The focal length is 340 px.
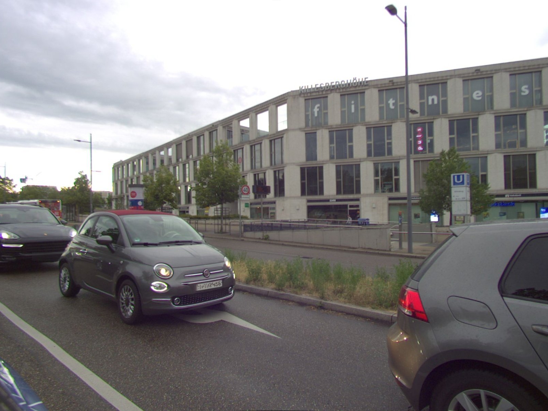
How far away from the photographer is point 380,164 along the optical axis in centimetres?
3773

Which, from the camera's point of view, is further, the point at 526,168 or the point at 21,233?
the point at 526,168

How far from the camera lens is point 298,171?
40.4m

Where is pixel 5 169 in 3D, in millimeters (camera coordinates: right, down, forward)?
(-52221, -6847, 67142)

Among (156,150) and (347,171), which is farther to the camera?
(156,150)

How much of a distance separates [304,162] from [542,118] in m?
23.9

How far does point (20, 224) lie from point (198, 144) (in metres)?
50.5

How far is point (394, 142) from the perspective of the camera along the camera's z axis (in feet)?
122

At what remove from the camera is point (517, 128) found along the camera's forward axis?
1324 inches

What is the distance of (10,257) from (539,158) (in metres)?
40.8

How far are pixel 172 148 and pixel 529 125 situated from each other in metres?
56.0

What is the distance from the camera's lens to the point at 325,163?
39299 millimetres

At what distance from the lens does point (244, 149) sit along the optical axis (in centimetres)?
4780

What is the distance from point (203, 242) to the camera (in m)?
5.42

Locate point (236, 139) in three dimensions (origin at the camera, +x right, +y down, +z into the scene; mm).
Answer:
(-5428, -9198, 49443)

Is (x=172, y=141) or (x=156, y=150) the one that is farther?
(x=156, y=150)

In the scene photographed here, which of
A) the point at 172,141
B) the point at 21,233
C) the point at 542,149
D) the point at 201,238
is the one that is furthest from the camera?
the point at 172,141

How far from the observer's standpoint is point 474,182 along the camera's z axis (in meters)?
24.3

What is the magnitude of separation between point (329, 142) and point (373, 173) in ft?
20.0

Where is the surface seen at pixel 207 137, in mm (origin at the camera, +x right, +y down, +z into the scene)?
(-10900, -10811, 55934)

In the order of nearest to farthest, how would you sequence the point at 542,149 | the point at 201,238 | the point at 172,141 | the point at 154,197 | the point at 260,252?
the point at 201,238 → the point at 260,252 → the point at 154,197 → the point at 542,149 → the point at 172,141

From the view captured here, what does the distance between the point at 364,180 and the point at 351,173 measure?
1.71 meters

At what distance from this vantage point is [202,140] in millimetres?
57505
